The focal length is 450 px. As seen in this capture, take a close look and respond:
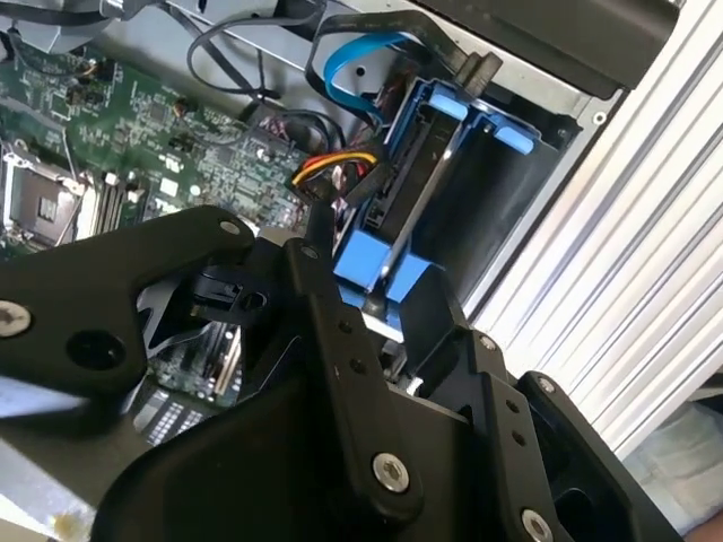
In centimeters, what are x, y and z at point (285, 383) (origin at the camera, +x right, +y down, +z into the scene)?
(-1.3, 2.0, 8.0)

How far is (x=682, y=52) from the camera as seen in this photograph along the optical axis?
1.004 feet

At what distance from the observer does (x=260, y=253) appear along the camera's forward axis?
0.355 ft

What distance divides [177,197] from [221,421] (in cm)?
33.8

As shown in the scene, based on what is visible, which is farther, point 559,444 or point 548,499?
point 559,444

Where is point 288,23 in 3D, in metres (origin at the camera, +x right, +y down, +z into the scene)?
(-0.037, -0.126, 0.226)

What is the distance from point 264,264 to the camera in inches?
4.18

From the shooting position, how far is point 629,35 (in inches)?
6.22

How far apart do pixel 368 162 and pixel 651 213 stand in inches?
11.29

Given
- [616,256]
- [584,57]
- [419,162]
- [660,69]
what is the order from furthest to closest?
[616,256] → [660,69] → [419,162] → [584,57]

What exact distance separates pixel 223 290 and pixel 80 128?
1.115 ft

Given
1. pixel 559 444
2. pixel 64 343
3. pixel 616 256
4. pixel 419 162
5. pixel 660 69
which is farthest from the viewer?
pixel 616 256

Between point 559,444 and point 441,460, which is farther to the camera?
point 559,444

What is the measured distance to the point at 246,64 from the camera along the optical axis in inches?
12.80

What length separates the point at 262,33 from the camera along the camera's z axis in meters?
0.236

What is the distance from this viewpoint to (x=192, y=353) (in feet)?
1.422

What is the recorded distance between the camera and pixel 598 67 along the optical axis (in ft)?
0.532

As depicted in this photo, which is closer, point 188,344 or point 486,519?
point 486,519

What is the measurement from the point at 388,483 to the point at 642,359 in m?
0.430

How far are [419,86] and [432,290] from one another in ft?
0.311

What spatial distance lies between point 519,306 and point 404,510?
1.194ft

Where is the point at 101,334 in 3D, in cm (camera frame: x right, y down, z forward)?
(-3.9, 1.0, 6.6)

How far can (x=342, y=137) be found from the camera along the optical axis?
341 mm
